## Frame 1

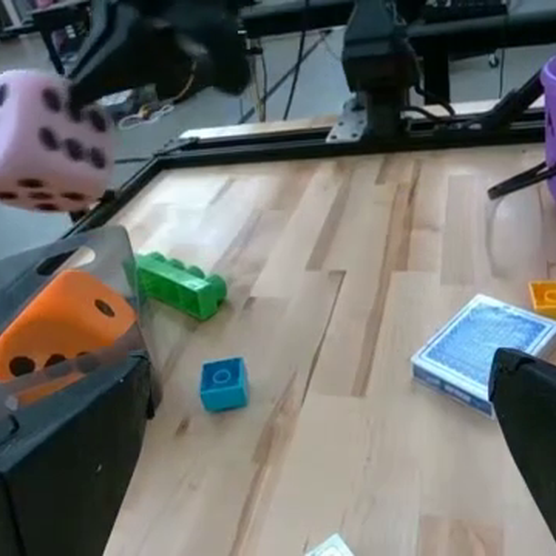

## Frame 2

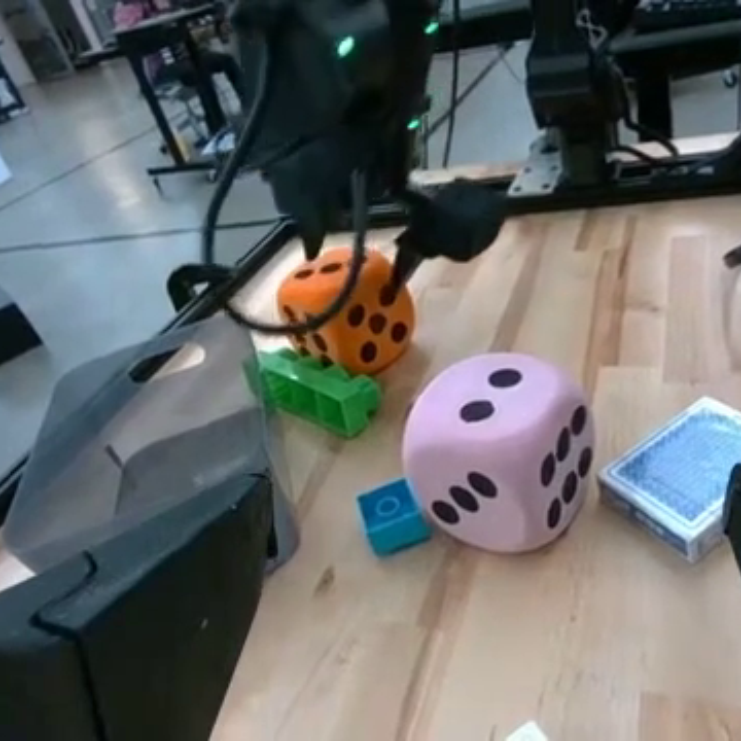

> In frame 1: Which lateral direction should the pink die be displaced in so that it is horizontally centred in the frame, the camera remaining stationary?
Right.
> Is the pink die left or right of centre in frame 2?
Right.
